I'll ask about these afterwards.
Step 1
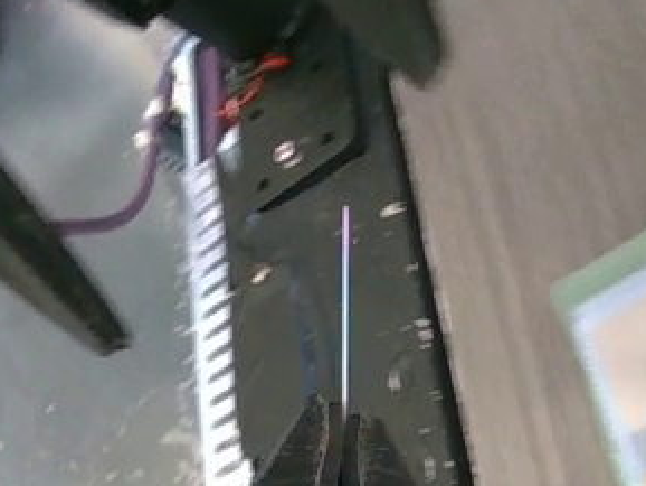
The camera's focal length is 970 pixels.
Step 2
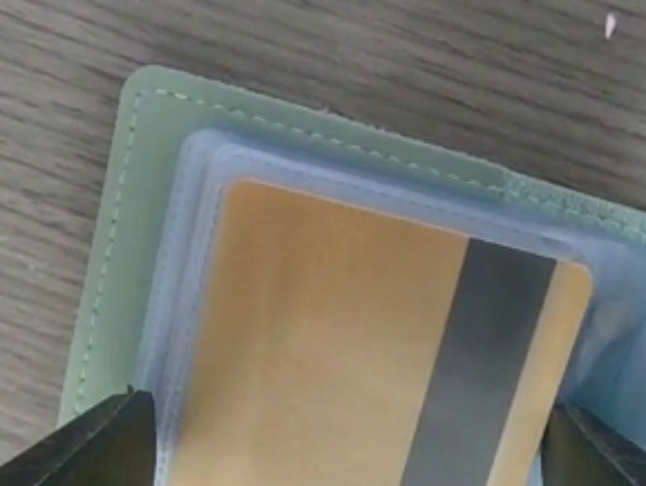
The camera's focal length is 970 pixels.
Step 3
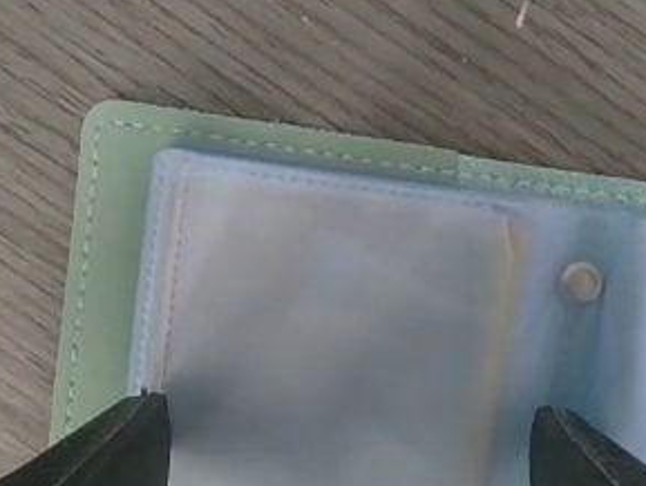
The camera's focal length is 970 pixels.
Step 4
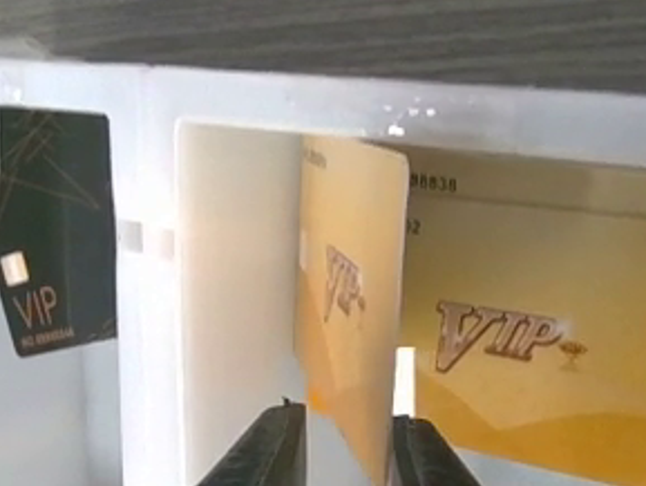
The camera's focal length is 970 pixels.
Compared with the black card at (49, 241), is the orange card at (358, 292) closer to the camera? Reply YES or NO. YES
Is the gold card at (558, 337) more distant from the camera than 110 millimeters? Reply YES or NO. YES
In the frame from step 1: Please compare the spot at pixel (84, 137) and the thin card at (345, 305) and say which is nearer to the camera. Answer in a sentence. Out of the spot at pixel (84, 137) and the thin card at (345, 305), closest to the camera is the thin card at (345, 305).
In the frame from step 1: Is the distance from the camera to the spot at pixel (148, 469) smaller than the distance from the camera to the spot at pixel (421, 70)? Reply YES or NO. NO
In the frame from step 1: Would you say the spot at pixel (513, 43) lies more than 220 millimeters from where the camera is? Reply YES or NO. YES
